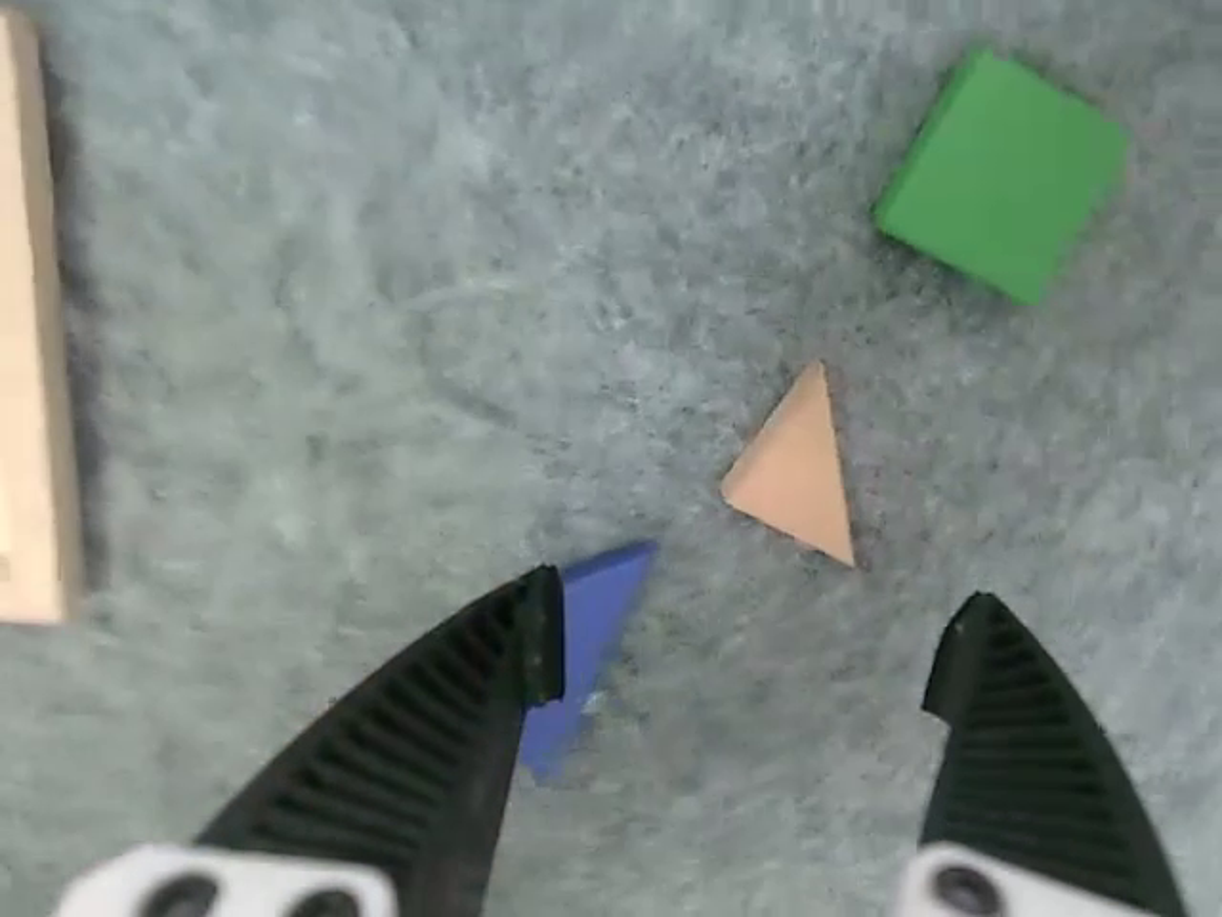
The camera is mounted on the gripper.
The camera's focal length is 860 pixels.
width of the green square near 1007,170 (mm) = 38
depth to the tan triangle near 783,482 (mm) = 186
